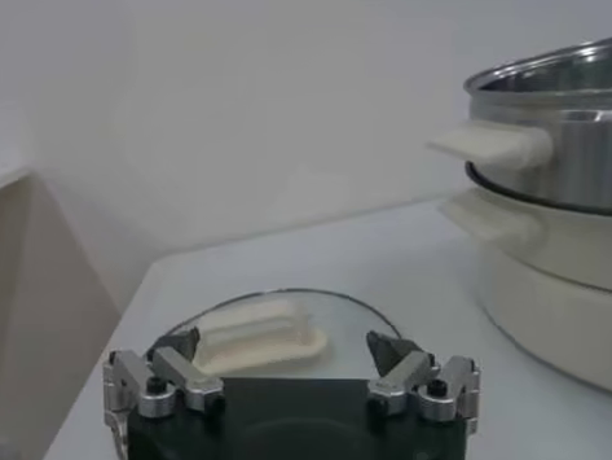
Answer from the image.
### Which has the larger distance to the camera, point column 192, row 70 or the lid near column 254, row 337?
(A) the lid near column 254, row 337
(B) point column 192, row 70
B

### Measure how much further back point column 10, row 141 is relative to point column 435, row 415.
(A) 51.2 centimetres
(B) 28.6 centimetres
A

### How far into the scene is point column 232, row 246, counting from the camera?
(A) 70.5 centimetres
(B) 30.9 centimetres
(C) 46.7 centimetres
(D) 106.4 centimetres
A

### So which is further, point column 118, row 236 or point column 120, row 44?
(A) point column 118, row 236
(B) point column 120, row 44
A

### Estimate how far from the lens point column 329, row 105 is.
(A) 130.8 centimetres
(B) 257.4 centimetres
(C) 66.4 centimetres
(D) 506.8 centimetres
C

